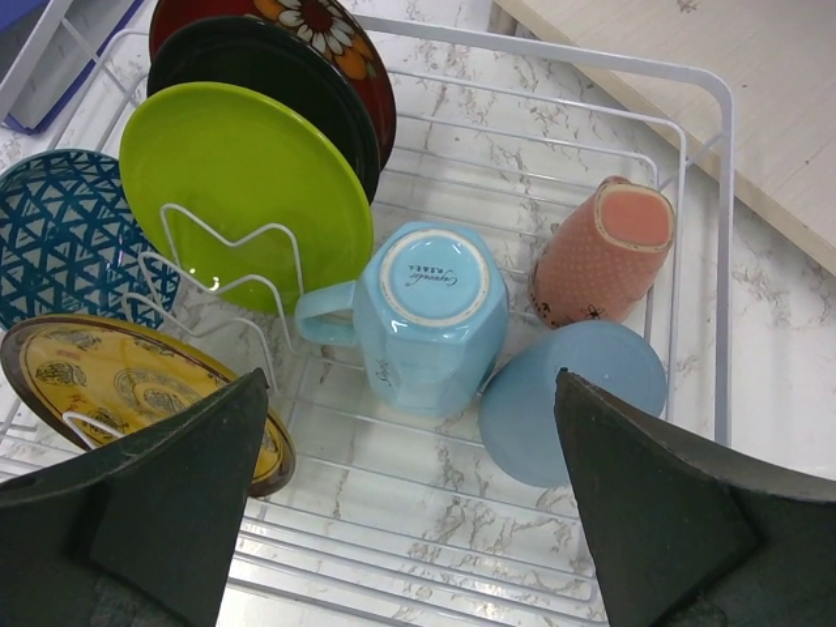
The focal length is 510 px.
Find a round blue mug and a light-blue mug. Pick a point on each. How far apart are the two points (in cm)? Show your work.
Round blue mug: pixel (610, 355), depth ≈ 21.2 cm
Light-blue mug: pixel (427, 301), depth ≈ 21.8 cm
Offset in the image plane ≈ 7.9 cm
Depth offset = 21.8 − 21.2 = 0.6 cm
Distance = √(offset in the image plane² + depth offset²) = √(7.9² + 0.6²) = 7.9 cm
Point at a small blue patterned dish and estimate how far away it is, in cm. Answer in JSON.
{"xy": [73, 241], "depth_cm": 28.3}
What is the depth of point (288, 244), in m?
0.29
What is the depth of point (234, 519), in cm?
12.2
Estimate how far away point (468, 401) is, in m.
0.26
